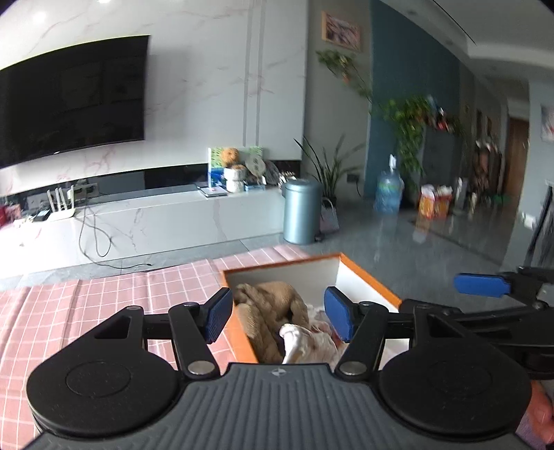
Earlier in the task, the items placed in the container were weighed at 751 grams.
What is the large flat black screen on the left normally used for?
It is normally used for watching video or displaying images.
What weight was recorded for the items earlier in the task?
751 grams
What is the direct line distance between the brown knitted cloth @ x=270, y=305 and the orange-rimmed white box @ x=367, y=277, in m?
0.17
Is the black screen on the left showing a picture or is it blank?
The screen is blank and dark.
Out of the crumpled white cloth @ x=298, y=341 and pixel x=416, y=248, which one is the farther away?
pixel x=416, y=248
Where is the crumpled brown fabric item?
It is inside the open box with a white interior.
